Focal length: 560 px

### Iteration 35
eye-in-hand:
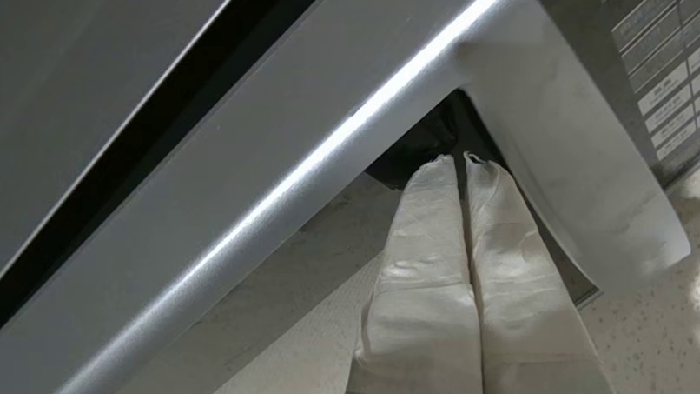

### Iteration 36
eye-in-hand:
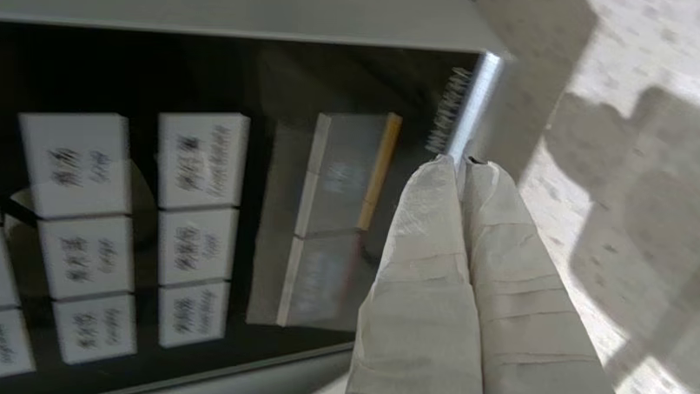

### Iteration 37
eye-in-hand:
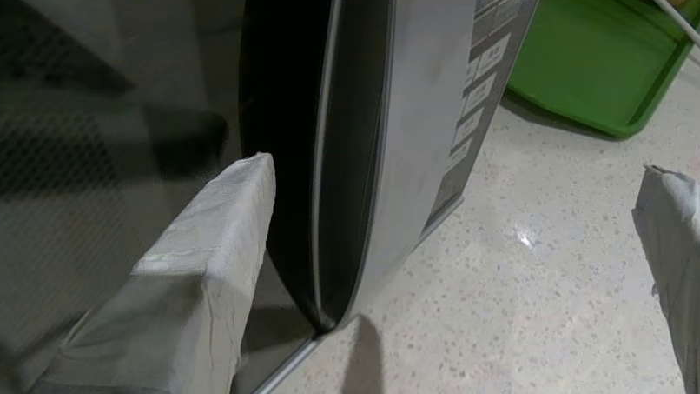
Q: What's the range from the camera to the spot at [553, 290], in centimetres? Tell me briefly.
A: Roughly 32.2 cm from the viewpoint.
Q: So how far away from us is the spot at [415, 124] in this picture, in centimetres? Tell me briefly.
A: I'd say 13.6 cm.
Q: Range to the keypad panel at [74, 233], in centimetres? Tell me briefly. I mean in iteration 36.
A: Depth: 10.6 cm.
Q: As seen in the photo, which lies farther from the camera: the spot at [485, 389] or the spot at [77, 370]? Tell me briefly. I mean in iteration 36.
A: The spot at [77, 370], I'd say.
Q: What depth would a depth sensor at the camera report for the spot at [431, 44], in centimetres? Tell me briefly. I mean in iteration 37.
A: I'd estimate 12.2 cm.
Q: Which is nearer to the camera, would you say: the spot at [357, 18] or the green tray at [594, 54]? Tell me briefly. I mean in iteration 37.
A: Looks like the spot at [357, 18].
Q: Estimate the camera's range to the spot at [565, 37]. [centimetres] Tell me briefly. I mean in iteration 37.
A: The depth is 46.6 cm.
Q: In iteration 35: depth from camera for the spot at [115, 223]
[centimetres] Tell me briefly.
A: I'd say 12.8 cm.
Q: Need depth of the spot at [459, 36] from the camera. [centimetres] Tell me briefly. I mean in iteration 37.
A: About 12.9 cm from the camera.
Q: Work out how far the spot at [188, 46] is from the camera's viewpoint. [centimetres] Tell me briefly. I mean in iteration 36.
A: Its depth is about 9.0 cm.
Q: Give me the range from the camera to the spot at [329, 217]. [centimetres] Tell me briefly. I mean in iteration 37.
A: 15.4 cm from the camera.
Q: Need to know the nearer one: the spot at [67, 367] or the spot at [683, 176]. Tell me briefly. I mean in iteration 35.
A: That would be the spot at [67, 367].
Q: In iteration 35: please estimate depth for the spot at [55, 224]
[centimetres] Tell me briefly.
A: The spot at [55, 224] sits about 13.1 cm away.
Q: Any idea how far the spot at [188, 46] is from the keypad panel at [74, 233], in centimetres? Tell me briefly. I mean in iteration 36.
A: That's roughly 4.2 cm.
